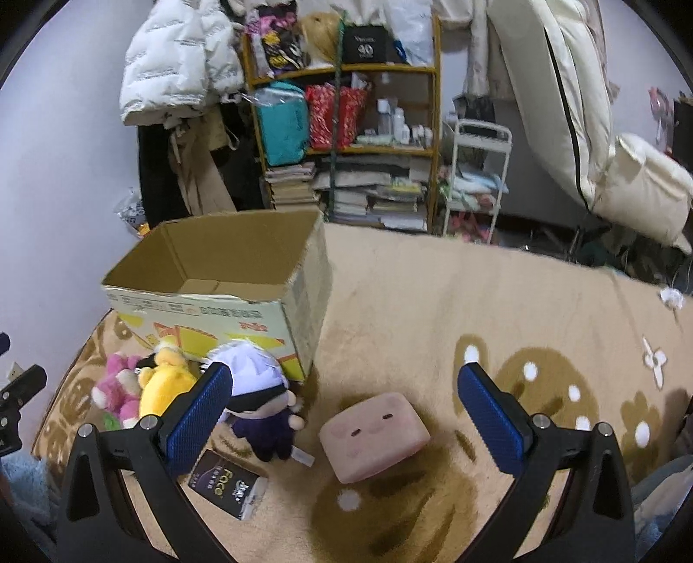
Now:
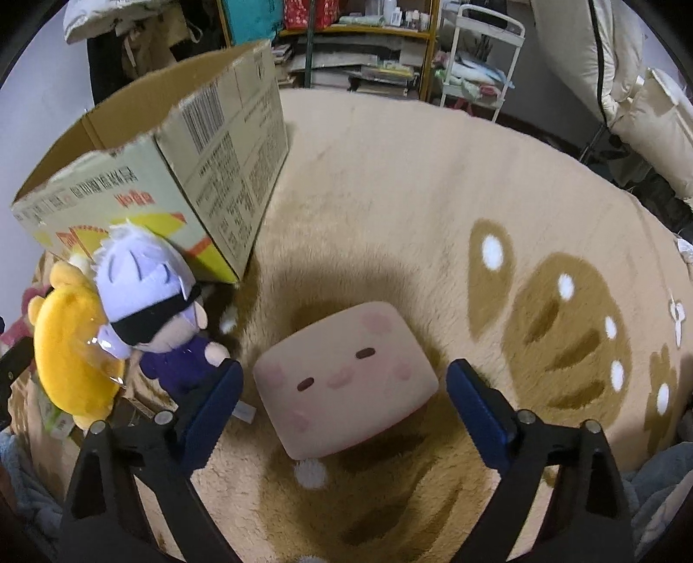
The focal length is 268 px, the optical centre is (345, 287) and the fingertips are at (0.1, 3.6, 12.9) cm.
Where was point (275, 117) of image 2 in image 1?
[325, 268]
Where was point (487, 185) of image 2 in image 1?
[473, 306]
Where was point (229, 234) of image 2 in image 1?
[304, 352]
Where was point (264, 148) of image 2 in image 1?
[320, 292]
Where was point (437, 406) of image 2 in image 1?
[433, 455]
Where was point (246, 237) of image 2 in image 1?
[310, 353]
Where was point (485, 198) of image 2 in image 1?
[471, 317]
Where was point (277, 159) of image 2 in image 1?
[325, 298]
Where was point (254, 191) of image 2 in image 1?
[314, 323]
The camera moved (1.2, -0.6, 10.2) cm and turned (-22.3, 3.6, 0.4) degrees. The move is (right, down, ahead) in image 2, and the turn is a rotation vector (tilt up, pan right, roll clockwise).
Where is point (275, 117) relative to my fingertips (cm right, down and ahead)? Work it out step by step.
Same point in image 1: (325, 268)
Lens distortion: too large to triangulate
Depth ≈ 17.0 cm
Right of the camera ≈ -5.3 cm
Down from the camera ≈ -13.0 cm
From the fingertips = (right, down, depth) − fingertips = (-5.3, -13.0, 17.0) − (0.1, 3.6, 12.9) = (-5.4, -16.6, 4.1) cm
If I closed now, would that point be between the fingertips? no
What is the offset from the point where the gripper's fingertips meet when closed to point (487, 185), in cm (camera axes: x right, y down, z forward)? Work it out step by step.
Same point in image 1: (473, 306)
Lens distortion: too large to triangulate
Depth ≈ 20.7 cm
Right of the camera ≈ 13.0 cm
Down from the camera ≈ -9.3 cm
From the fingertips = (right, down, depth) − fingertips = (13.0, -9.3, 20.7) − (0.1, 3.6, 12.9) = (12.9, -12.9, 7.8) cm
If I closed now, would that point be between the fingertips? no
